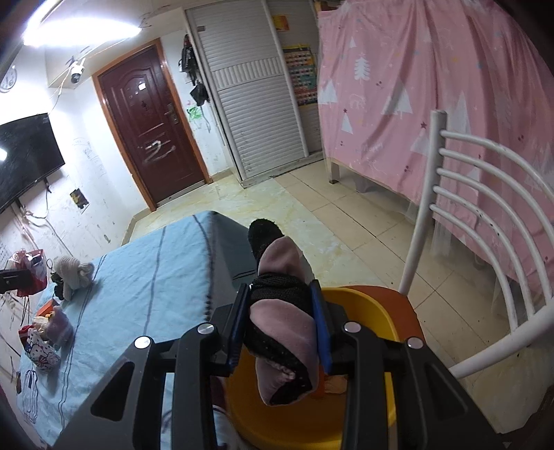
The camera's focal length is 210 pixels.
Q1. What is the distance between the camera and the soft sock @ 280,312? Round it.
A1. 4 inches

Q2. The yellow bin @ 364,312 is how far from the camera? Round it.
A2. 11 inches

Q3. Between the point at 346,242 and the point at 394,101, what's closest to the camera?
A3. the point at 394,101

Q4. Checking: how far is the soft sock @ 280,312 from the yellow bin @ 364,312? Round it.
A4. 9 inches

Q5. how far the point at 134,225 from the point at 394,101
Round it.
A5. 115 inches

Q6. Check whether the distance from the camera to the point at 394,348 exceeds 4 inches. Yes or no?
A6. no

